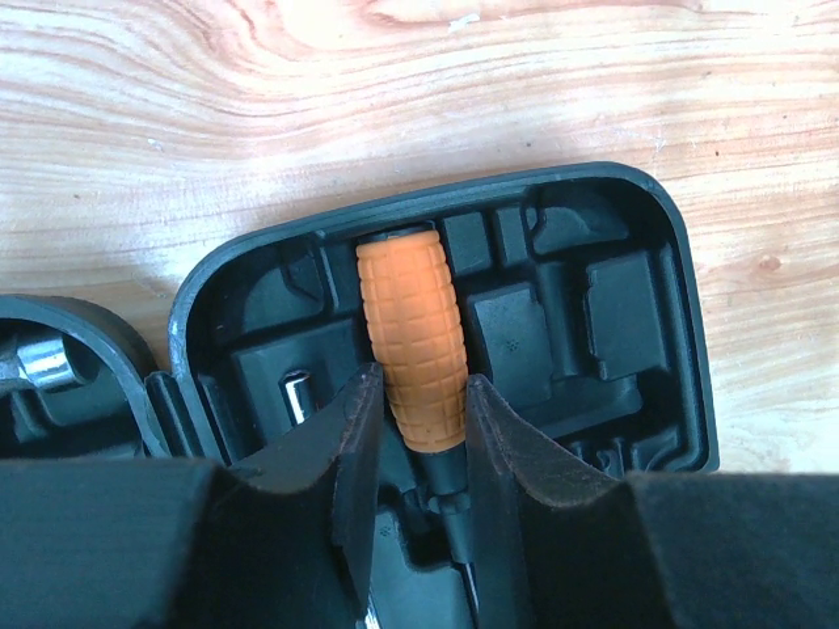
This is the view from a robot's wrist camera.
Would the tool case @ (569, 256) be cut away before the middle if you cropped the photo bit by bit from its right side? Yes.
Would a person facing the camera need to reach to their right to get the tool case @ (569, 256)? No.
